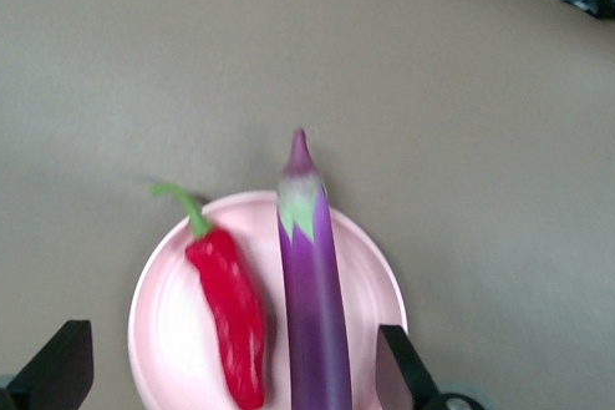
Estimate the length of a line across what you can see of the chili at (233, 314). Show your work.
Actual size ≈ 15.5 cm
Opposite edges: (186, 191), (265, 395)
Size in the image = √((265 - 186)² + (395 - 191)²) = 219 px
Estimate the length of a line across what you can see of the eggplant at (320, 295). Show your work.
Actual size ≈ 3.6 cm
Opposite edges: (286, 298), (341, 294)
Size in the image = √((341 - 286)² + (298 - 294)²) = 55 px
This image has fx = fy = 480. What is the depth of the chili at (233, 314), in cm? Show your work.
Depth = focal length · actual size / size in the image = 480 · 15.5 / 219 = 34.0 cm
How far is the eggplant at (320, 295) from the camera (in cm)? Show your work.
Depth = focal length · actual size / size in the image = 480 · 3.6 / 55 = 31.4 cm
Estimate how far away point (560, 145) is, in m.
0.361
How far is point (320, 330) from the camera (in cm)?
30.4
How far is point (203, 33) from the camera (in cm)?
38.4
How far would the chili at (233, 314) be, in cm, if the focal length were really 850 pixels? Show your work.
Depth = focal length · actual size / size in the image = 850 · 15.5 / 219 = 60.2 cm
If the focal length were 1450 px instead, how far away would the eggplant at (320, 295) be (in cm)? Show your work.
Depth = focal length · actual size / size in the image = 1450 · 3.6 / 55 = 94.9 cm
